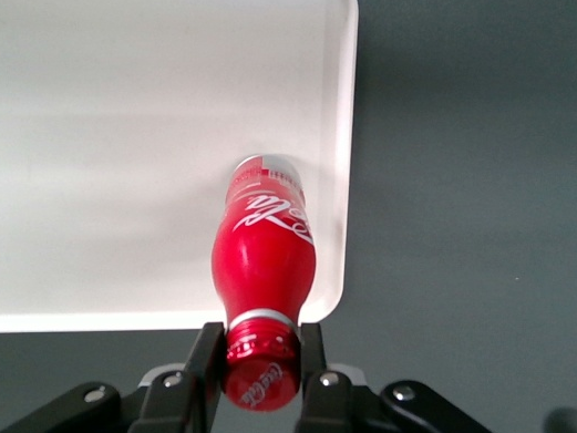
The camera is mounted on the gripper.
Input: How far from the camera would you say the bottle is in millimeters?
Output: Around 183 millimetres
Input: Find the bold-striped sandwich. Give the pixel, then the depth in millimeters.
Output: Not found
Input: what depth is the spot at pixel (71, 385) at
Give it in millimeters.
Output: Around 356 millimetres
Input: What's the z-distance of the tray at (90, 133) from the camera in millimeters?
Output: Around 294 millimetres
